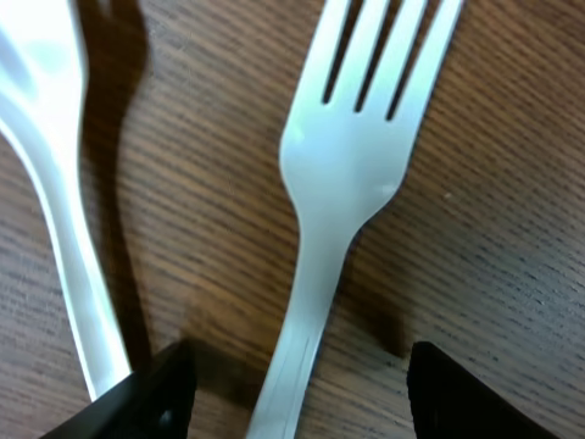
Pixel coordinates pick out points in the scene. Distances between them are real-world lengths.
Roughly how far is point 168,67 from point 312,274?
0.06 metres

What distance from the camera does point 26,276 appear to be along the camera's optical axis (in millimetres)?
93

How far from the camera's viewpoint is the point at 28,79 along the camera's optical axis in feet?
0.25

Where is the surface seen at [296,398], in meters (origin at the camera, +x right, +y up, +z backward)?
(0.001, -0.047, -0.103)

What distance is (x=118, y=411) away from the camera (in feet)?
0.20

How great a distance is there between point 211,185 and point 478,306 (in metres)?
0.07

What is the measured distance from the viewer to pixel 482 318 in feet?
0.33

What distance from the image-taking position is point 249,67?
8.4 cm

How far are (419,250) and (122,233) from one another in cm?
7.0

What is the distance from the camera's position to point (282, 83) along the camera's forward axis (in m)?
0.09

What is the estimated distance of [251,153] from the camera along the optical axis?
0.290 feet

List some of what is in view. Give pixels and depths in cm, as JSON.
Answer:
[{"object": "white plastic fork", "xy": [341, 160], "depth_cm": 8.7}, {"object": "white plastic spoon", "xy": [31, 160], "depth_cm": 8.1}]

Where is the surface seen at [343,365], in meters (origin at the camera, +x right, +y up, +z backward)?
(0.013, -0.038, -0.102)

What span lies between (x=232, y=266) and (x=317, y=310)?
0.02m

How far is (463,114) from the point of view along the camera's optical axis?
0.09 metres
